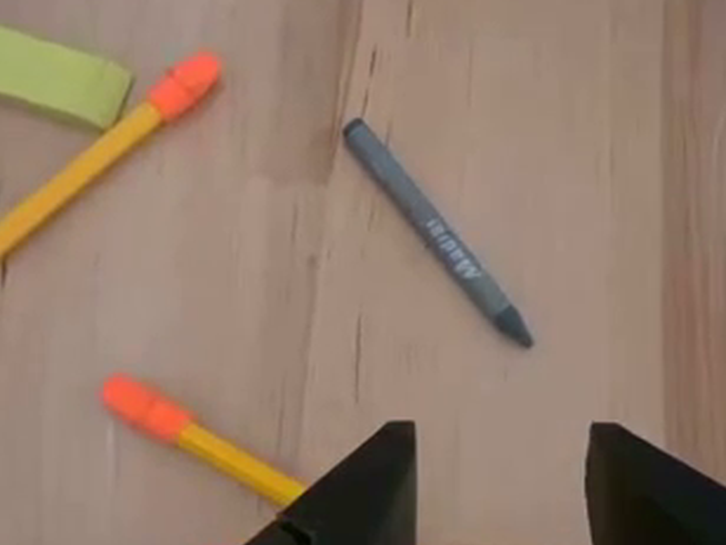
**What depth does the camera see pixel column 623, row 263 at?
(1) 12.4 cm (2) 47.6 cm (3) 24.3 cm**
(3)

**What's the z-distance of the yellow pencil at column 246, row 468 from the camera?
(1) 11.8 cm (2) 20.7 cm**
(2)

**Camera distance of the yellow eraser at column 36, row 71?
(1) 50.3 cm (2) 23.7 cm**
(2)

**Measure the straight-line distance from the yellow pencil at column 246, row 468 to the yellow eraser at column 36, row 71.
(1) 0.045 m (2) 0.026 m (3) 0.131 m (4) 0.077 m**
(3)

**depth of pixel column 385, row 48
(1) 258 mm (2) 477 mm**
(1)

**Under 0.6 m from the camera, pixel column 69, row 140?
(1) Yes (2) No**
(1)

